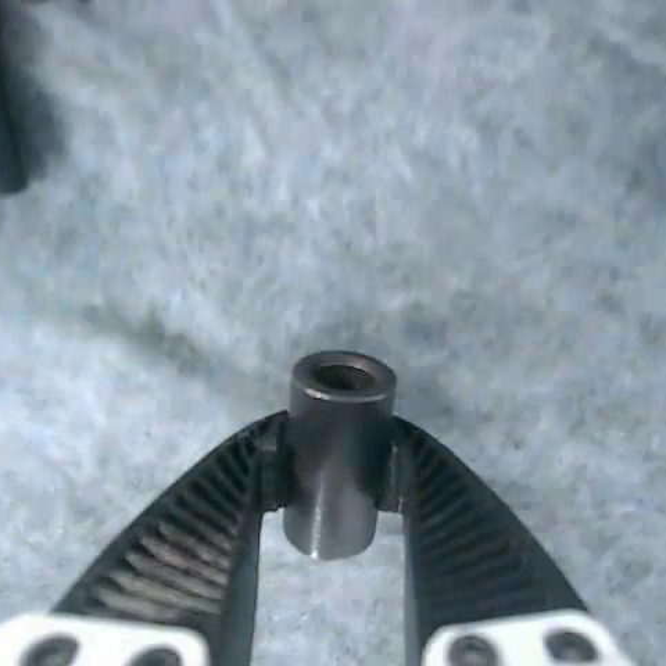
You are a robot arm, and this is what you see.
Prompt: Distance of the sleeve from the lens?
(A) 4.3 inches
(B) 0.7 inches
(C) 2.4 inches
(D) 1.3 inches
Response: (A) 4.3 inches

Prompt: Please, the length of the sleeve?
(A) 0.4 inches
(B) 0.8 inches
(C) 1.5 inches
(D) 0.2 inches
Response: (C) 1.5 inches

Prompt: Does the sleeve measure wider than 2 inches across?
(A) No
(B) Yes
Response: (A) No

